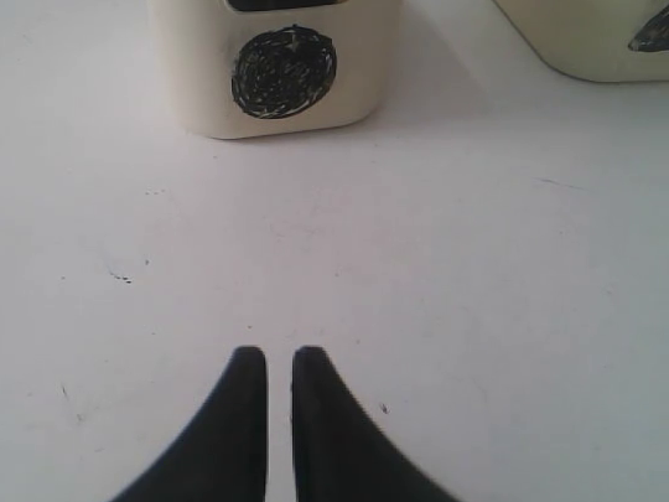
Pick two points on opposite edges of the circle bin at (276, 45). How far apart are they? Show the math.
True span ≈ 14.8 cm
Edge pixels: (156, 48), (392, 48)
Span in the image = 392 - 156 = 236 px
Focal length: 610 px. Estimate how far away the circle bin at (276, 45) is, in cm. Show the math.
Distance from the camera = focal length * true span / span in the image = 610 * 14.8 / 236 = 38.3 cm
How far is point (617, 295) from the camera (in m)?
0.312
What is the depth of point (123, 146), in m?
0.413
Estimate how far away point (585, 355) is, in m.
0.284
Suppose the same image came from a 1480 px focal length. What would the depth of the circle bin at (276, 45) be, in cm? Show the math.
Distance from the camera = focal length * true span / span in the image = 1480 * 14.8 / 236 = 92.8 cm
